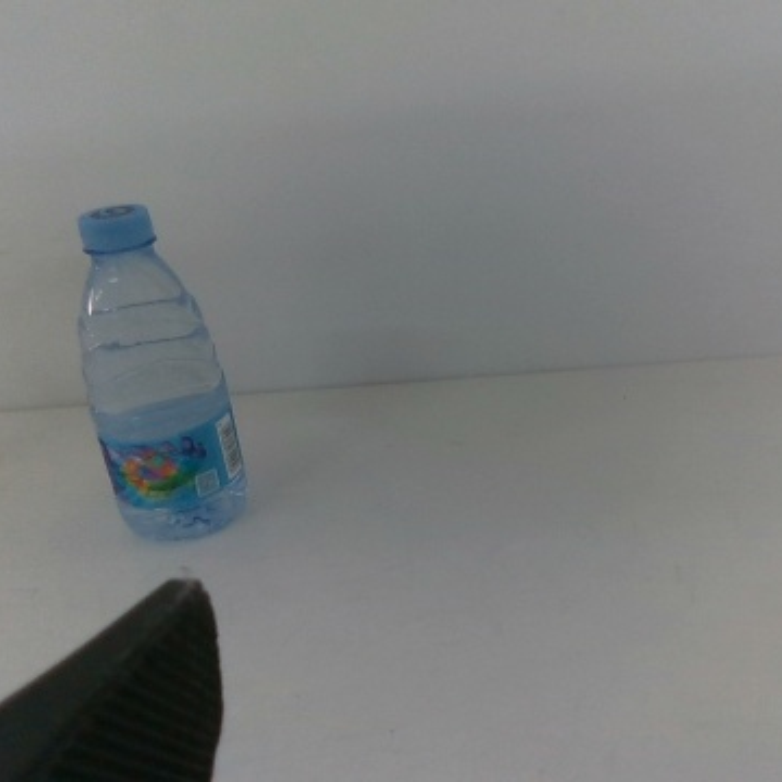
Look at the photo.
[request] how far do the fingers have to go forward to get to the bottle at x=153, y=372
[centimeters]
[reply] 35 cm from the fingertips.
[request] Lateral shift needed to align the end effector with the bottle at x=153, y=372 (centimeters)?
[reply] 16 cm to the left, more or less.
